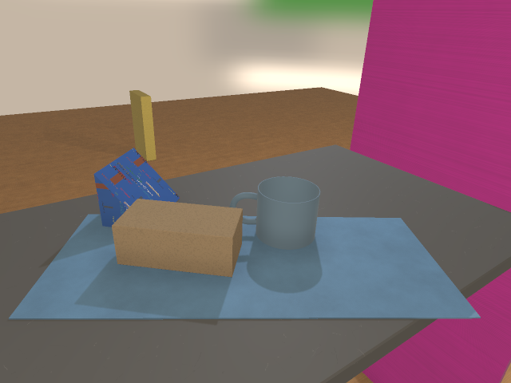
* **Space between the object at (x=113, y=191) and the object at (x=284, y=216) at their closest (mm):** 125 mm
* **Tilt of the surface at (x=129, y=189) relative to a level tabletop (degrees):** 48 deg
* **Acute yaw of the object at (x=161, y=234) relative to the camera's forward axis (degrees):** 84 deg
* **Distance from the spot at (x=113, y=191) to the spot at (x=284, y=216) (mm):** 264 mm
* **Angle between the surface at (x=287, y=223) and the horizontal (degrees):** 90 deg
